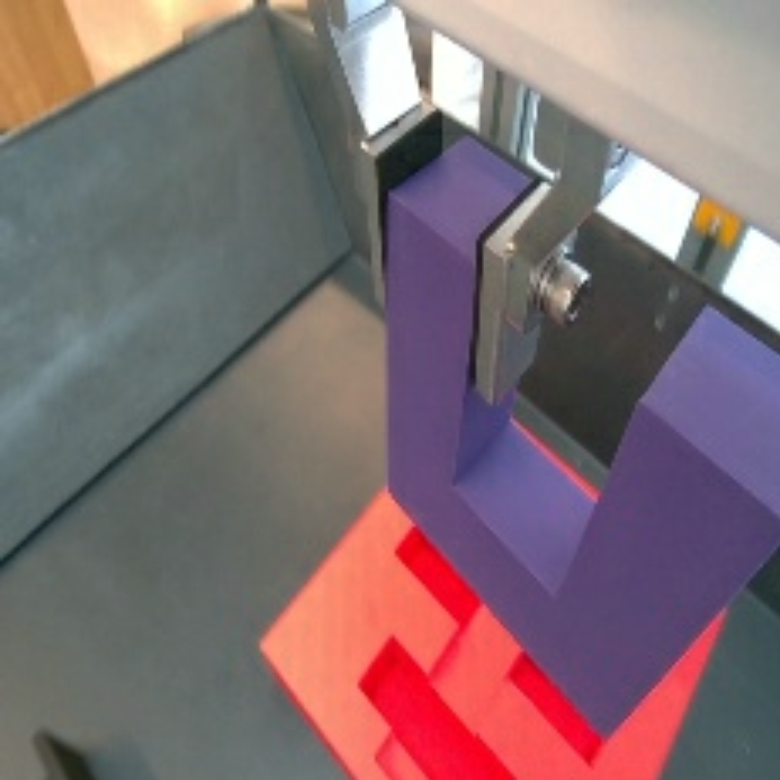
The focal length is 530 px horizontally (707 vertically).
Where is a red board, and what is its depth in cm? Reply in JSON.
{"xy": [433, 710], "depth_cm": 37.5}
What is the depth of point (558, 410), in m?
0.491
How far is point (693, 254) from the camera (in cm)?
41.2
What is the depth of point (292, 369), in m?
0.523
